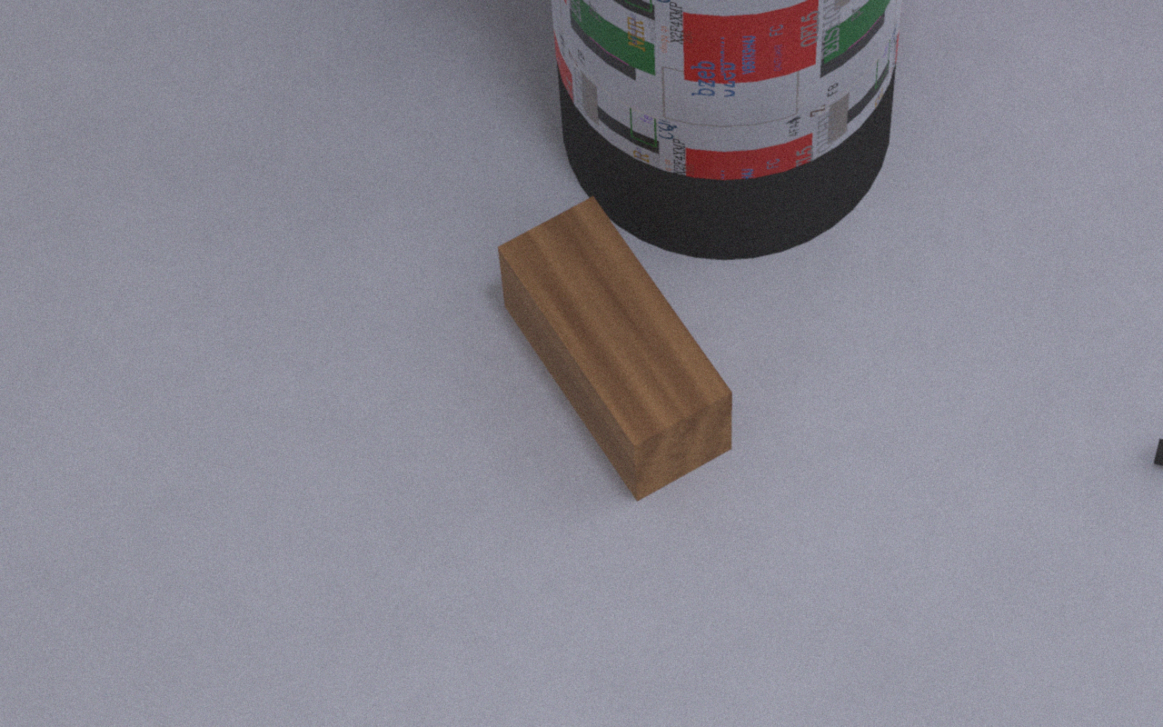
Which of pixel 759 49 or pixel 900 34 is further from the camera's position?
pixel 900 34

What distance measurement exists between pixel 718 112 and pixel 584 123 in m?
0.05

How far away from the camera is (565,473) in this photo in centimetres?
81.1

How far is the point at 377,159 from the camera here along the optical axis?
858 mm

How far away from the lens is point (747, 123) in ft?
2.56

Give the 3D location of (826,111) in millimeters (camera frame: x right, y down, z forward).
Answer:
(60, -62, 789)

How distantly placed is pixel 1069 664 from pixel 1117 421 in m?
0.07

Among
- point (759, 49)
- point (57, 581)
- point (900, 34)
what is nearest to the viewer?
point (759, 49)

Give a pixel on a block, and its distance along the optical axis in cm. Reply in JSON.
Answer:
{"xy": [616, 348], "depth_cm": 79.3}

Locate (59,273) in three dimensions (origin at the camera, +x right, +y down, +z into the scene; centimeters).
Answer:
(-13.7, -2.3, 84.5)

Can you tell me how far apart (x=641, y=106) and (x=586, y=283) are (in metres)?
0.05

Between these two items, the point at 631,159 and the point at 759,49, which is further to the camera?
the point at 631,159

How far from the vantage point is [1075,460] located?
80.8 centimetres

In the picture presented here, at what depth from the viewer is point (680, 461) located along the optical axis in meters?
0.80

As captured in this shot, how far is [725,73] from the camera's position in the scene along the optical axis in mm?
762

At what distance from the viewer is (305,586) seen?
0.80 meters

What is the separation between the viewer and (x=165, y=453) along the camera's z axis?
0.82 meters

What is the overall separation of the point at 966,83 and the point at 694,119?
0.11m
